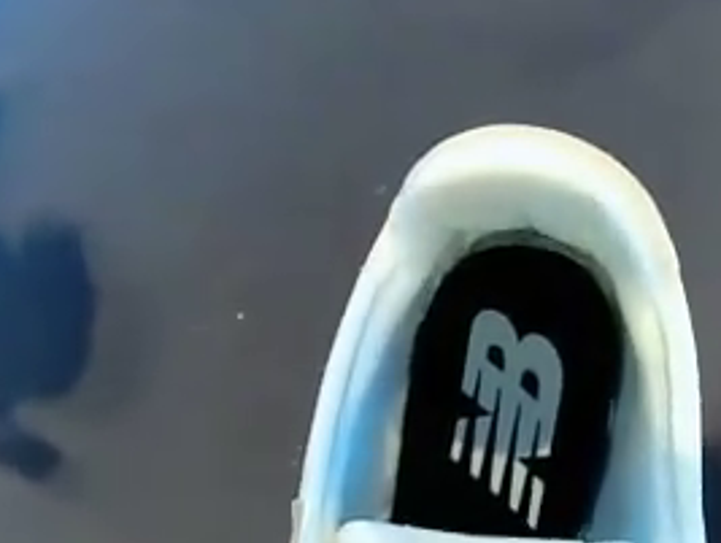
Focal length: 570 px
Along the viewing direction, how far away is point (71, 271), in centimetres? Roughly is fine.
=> 28 centimetres
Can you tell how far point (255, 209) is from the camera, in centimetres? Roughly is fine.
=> 25 centimetres
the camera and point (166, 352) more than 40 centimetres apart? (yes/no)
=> no
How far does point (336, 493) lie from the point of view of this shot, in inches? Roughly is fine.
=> 5 inches
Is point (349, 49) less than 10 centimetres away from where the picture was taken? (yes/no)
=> no
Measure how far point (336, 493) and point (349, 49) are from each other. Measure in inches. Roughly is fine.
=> 8 inches
